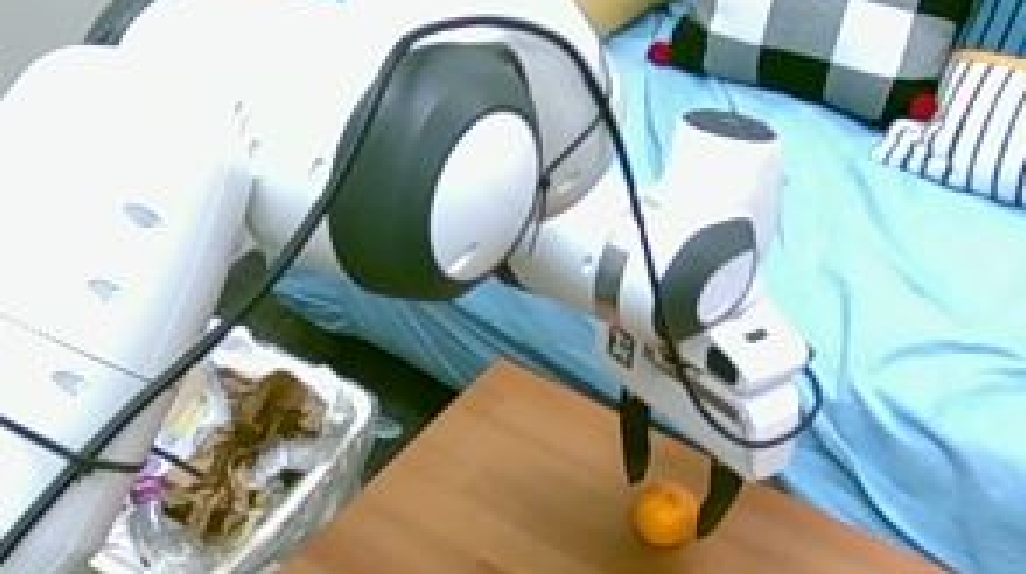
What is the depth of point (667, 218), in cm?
92.8
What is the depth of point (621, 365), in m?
1.159
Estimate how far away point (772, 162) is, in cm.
96.8
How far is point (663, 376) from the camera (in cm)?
111.5
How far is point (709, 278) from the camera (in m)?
0.920
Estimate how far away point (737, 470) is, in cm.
111.3
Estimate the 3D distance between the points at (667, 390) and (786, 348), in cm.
11.8
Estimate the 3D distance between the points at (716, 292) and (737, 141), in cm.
10.5
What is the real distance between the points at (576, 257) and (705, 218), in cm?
8.9
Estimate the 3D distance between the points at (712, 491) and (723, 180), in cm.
28.1
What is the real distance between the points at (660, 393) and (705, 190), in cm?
22.7
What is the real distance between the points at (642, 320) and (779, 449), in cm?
18.6
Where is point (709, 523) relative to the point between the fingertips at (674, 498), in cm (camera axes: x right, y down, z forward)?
2.3, 1.9, -4.1
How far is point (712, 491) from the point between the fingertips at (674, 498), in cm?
7.1
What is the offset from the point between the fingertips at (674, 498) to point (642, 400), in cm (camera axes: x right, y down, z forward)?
-3.0, -8.2, -3.0
